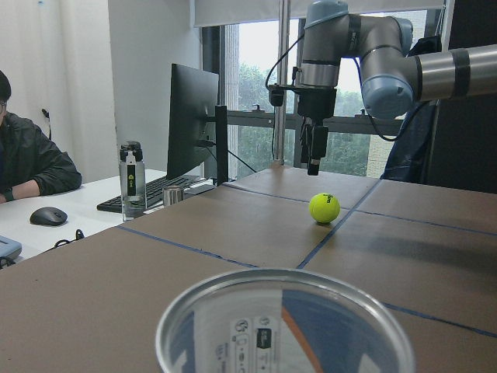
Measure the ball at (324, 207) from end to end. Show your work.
Real size ≈ 6.5 cm
Opposite edges: (309, 207), (339, 207)
Size in the image = 339 - 309 = 30 px
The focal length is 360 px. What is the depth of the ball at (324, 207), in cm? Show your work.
Depth = focal length · real size / size in the image = 360 · 6.5 / 30 = 78.0 cm
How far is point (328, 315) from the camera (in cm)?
15.4
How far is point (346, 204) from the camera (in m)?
0.944
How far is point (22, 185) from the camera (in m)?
1.272
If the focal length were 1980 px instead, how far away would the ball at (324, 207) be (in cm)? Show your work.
Depth = focal length · real size / size in the image = 1980 · 6.5 / 30 = 429.0 cm
